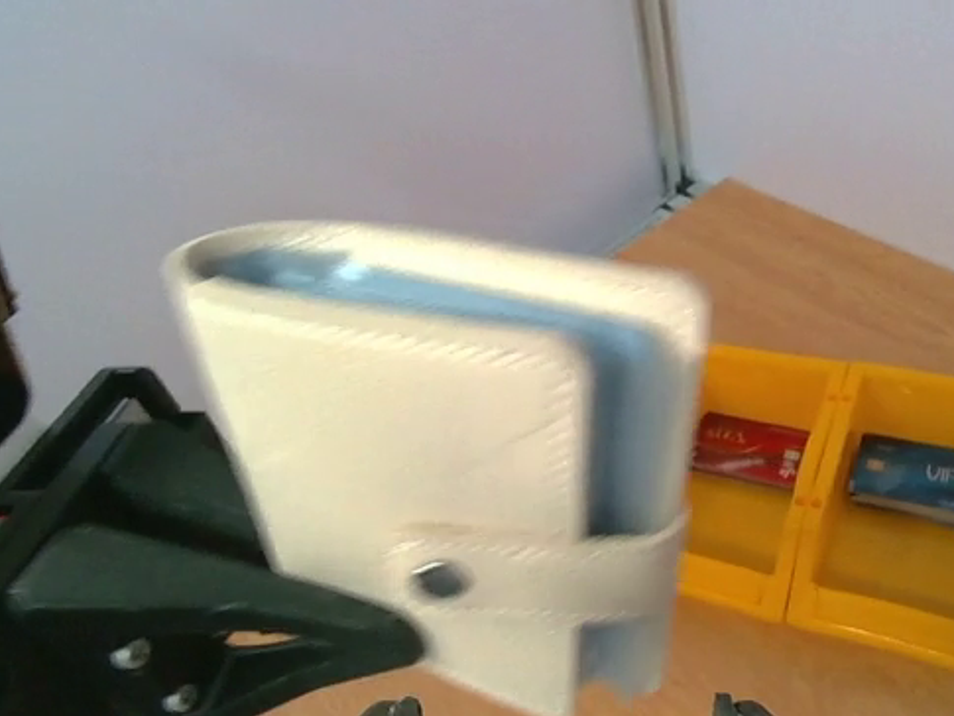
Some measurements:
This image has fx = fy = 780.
**Should someone behind the camera, looking the same way, grab the yellow bin at <895, 581> with their right or left hand if they want to reach across their body?**
left

**Would a person facing the camera need to reach to their right to get the yellow bin at <895, 581>?**
no

